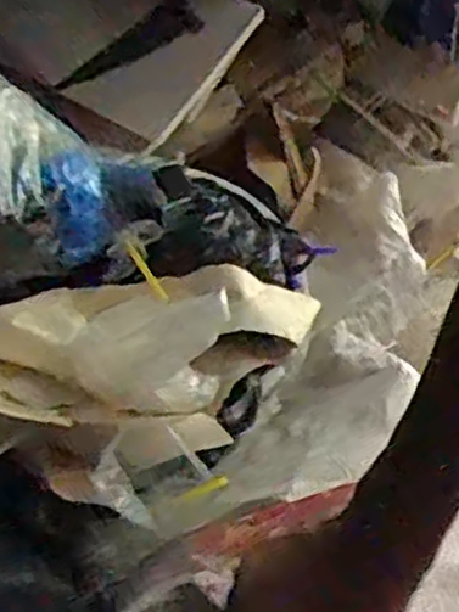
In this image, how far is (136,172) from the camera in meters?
0.847

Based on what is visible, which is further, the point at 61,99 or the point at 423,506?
the point at 61,99

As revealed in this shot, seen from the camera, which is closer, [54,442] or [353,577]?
[353,577]

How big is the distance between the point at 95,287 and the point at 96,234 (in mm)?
48

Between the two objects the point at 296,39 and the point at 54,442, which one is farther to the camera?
the point at 296,39

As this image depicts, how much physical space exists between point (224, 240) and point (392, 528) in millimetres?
459

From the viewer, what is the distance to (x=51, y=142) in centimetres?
82.6

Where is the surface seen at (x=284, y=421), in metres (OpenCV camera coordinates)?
(0.046, 0.096, 0.705)

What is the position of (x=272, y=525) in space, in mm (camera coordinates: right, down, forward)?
(28, 146, 561)

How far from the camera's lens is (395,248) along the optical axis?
1.252 m

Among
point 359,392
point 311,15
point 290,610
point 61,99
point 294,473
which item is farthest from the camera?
point 311,15

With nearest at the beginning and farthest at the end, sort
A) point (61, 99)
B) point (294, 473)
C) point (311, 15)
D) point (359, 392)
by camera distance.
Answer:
point (294, 473), point (359, 392), point (61, 99), point (311, 15)

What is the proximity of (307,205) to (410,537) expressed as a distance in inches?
34.08

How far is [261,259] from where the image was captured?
82.8 cm

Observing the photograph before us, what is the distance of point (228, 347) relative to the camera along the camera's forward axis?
750 mm

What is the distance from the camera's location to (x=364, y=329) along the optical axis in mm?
1263

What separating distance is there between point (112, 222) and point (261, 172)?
0.442m

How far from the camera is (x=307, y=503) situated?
571mm

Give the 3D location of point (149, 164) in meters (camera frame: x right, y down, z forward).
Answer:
(-0.074, -0.132, 0.861)

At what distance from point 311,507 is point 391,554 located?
0.156m

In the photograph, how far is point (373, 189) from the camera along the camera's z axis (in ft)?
4.484

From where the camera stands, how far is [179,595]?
550 millimetres

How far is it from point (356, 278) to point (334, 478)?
0.674 meters
